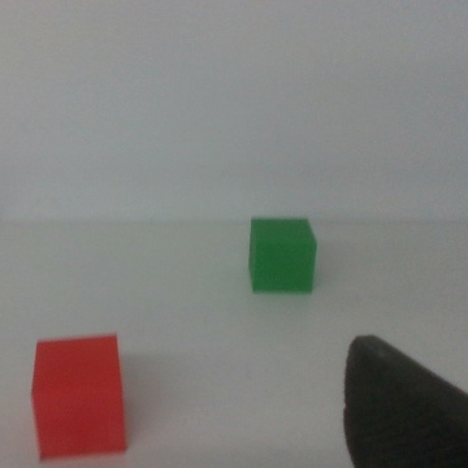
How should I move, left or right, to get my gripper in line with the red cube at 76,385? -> For the red cube at 76,385, it's left.
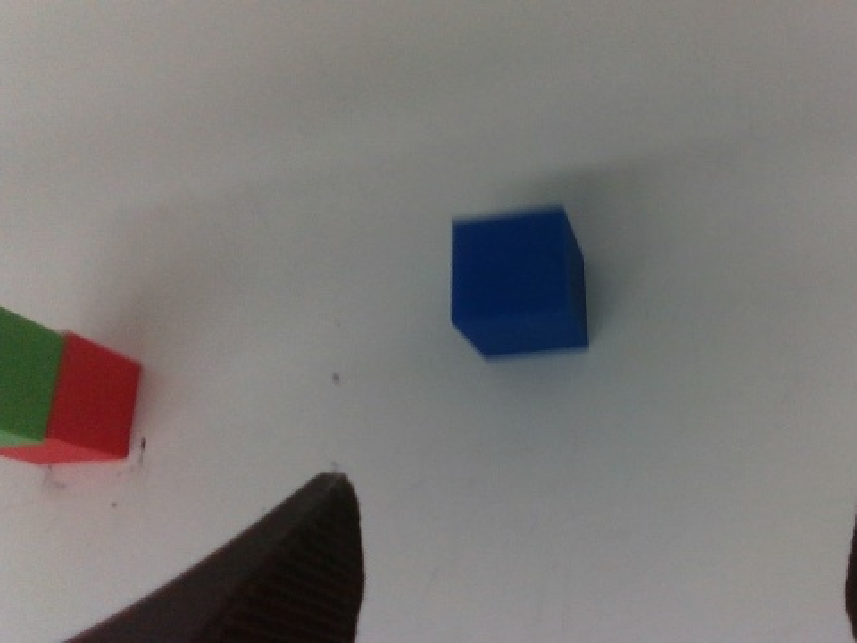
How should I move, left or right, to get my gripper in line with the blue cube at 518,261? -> For the blue cube at 518,261, it's left.
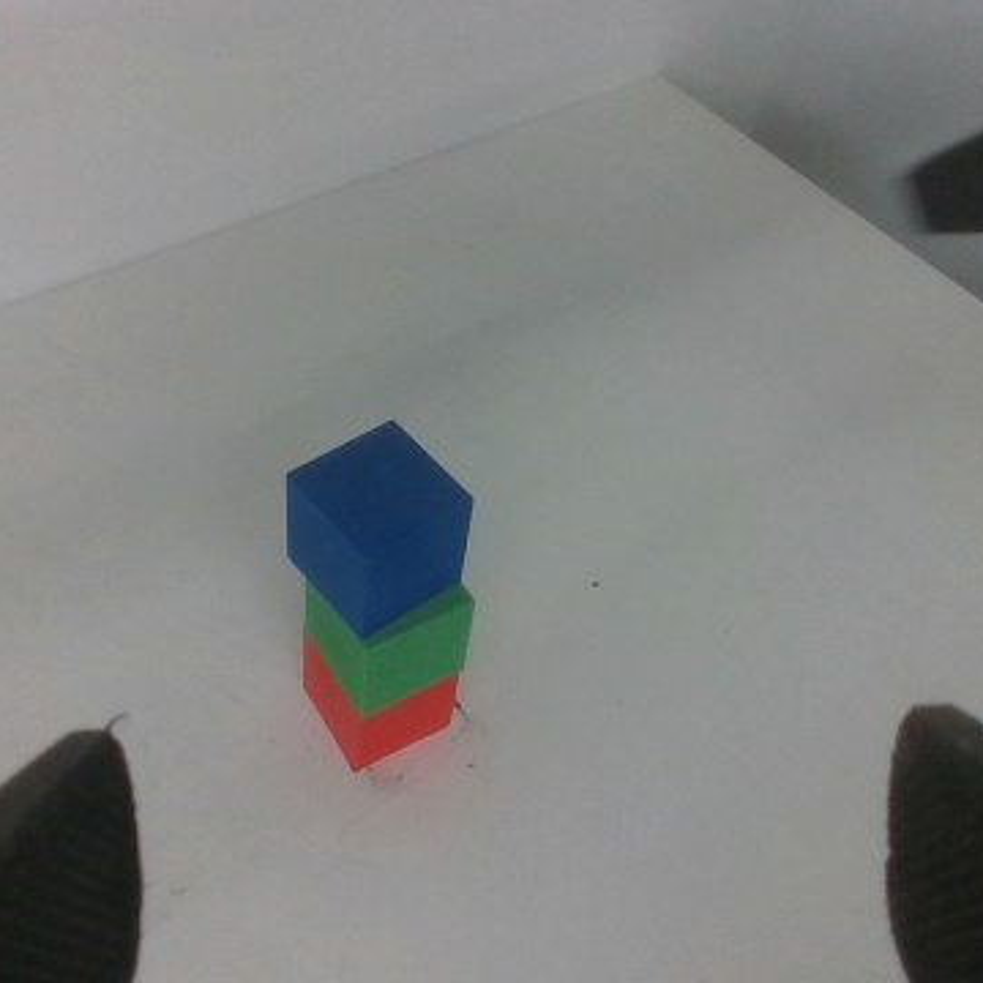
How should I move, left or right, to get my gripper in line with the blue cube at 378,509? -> For the blue cube at 378,509, it's left.
